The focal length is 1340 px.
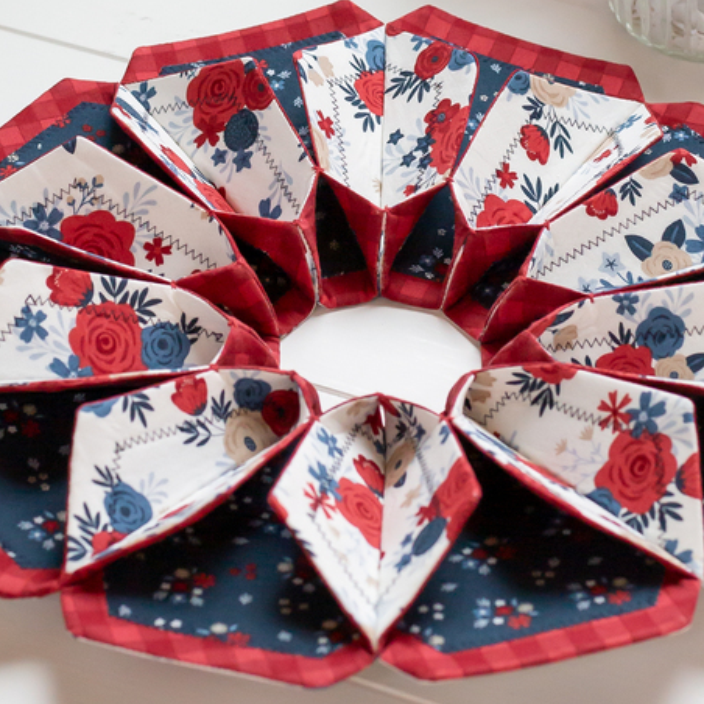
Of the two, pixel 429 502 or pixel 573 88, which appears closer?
pixel 429 502

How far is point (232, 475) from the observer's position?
0.70 meters

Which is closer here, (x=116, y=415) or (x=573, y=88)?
(x=116, y=415)

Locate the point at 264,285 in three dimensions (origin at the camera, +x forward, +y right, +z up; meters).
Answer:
(0.84, -0.05, 0.04)

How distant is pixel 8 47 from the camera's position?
1.00 meters

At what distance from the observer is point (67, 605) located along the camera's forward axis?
662 millimetres

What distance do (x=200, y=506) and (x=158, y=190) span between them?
229mm

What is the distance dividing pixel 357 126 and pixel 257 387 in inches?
8.3

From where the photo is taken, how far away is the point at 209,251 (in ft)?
2.66

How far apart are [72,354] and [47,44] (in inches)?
13.6

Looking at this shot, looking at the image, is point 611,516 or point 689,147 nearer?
point 611,516

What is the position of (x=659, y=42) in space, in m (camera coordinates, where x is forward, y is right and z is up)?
(0.97, 0.23, 0.23)

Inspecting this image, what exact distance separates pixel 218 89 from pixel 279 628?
0.37 meters

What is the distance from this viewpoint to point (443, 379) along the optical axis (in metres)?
0.79

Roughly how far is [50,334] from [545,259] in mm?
292

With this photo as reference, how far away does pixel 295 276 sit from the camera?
826 mm

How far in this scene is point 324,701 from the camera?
663mm

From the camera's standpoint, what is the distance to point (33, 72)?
3.22 ft

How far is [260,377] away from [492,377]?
128 mm

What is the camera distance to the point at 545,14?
1.01 m

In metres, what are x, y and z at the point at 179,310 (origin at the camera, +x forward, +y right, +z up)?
(0.78, -0.10, 0.02)
